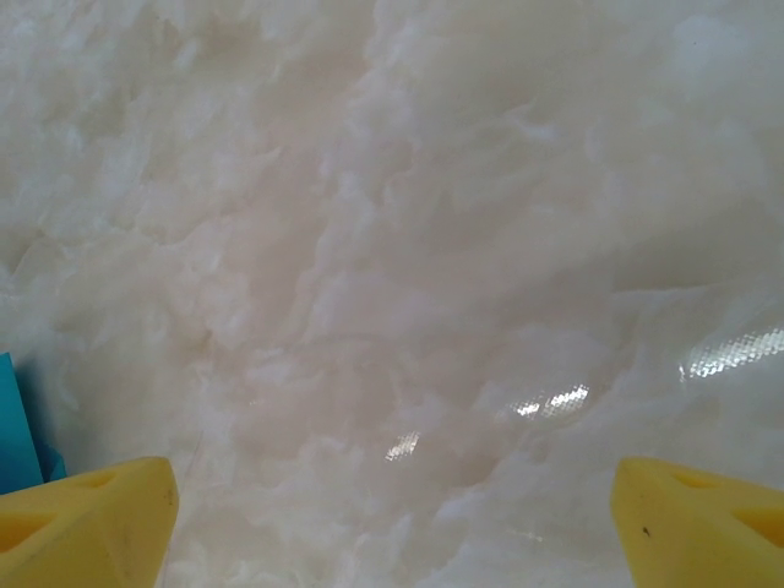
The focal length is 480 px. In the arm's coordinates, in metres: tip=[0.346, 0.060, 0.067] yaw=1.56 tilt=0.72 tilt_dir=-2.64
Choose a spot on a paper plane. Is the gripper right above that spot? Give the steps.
Paper plane: at (12, 423)
Going straight down, the gripper lands at: (468, 444)
Error right in the picture ≈ -0.198 m
Error up in the picture ≈ 0.000 m
Picture right, in the arm's axes = (cos(yaw), sin(yaw)) = (cos(1.56), sin(1.56)) = (0.011, 1.000)
Picture up, in the arm's axes = (-sin(yaw), cos(yaw)) = (-1.000, 0.011)
Move = error right · picture right + error up · picture up = -0.198 · (0.011, 1.000) + 0.000 · (-1.000, 0.011) = (-0.002, -0.198) m
Goal = tip + move = (0.346, 0.060) + (-0.002, -0.198) = (0.344, -0.138) m
Length of the move = √((-0.002)² + (-0.198)²) = 0.198 m
Lined up (within 0.02 m)? 0.198 ≥ 0.02, so no
